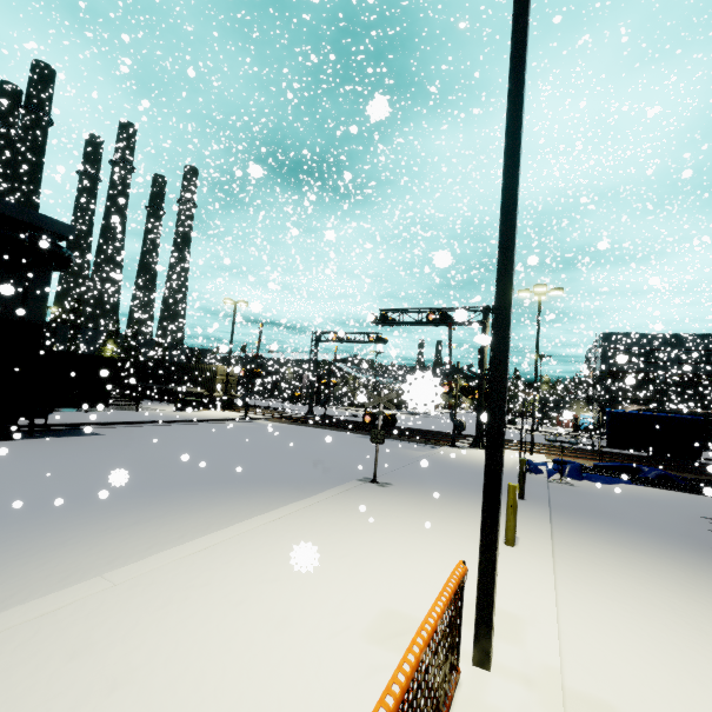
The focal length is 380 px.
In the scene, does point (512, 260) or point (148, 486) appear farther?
point (148, 486)

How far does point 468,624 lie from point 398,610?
2.83ft

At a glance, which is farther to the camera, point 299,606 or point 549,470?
point 549,470

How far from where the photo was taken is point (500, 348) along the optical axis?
13.5 ft

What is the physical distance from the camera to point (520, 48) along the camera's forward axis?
175 inches

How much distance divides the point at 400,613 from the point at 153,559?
3.58 meters

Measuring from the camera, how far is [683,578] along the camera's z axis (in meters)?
6.89

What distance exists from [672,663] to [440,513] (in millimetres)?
4861

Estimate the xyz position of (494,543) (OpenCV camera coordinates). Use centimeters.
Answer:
(144, 196, 388)

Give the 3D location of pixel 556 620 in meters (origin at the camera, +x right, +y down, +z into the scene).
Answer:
(2.58, 3.43, 4.80)

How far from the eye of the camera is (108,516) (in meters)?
7.61

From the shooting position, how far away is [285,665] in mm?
3579

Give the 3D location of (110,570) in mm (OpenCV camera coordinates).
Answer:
(-3674, 3213, 5510)

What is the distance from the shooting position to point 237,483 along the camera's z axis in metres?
11.0

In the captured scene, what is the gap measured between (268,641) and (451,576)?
209 centimetres

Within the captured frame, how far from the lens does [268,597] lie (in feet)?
15.5

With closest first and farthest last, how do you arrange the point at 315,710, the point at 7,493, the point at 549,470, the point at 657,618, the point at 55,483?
the point at 315,710 → the point at 657,618 → the point at 7,493 → the point at 55,483 → the point at 549,470

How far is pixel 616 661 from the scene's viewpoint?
433cm

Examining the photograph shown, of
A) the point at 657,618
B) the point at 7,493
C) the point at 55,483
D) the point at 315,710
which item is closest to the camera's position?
the point at 315,710

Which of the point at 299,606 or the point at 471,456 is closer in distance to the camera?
the point at 299,606

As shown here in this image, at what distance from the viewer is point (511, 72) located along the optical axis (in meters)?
4.46

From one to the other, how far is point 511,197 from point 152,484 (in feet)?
35.2

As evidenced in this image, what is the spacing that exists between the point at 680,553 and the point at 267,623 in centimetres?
910
